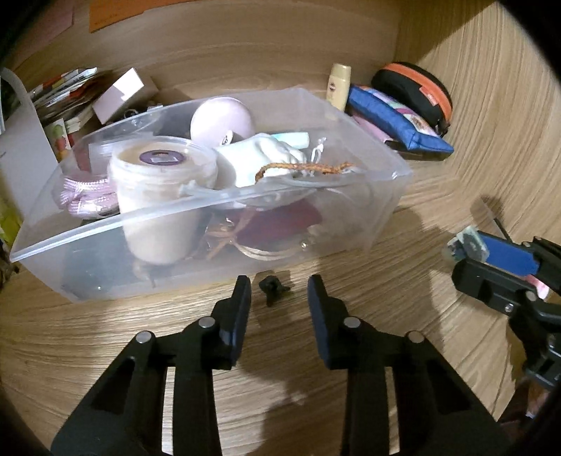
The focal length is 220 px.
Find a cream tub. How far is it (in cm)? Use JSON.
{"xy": [161, 189], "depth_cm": 8.8}
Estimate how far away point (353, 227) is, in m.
0.131
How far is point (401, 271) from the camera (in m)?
0.147
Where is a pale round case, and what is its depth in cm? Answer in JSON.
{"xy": [221, 121], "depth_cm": 16.4}
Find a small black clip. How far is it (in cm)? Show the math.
Position in the image: (272, 286)
Edge pixels: (264, 278), (279, 298)
Size in the image = sqrt((279 - 264)^2 + (298 - 278)^2) = 25 px
Physical size: about 1.6 cm
Distance from the camera = focal length * physical size / size in the image = 220 * 1.6 / 25 = 14.1 cm
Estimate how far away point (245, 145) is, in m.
0.132
